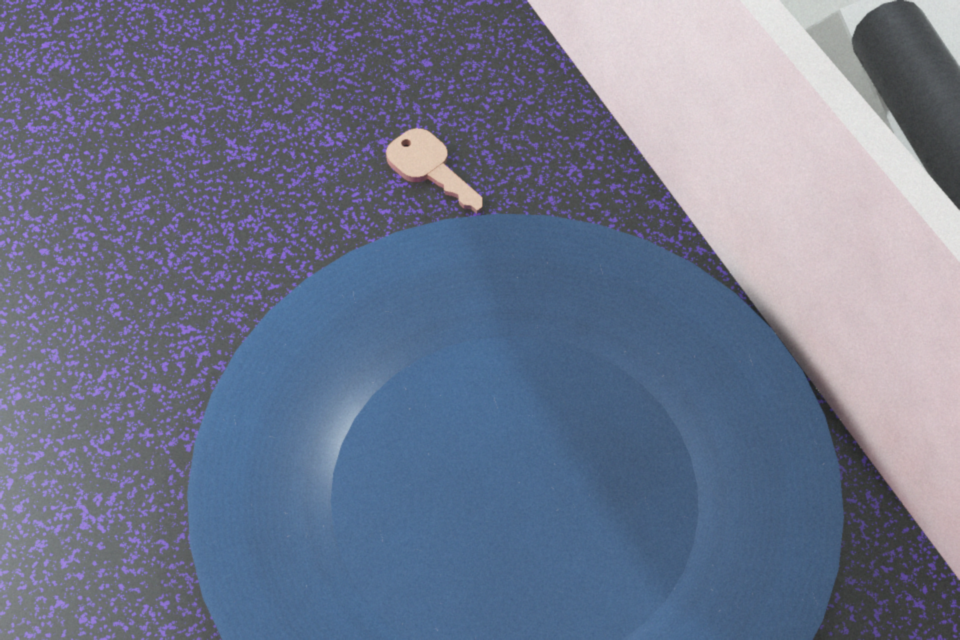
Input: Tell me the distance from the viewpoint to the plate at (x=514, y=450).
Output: About 54.8 cm from the camera.
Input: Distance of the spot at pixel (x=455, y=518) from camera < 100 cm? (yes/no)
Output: yes
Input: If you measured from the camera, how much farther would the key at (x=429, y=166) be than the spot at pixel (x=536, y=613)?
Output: by 9.5 cm
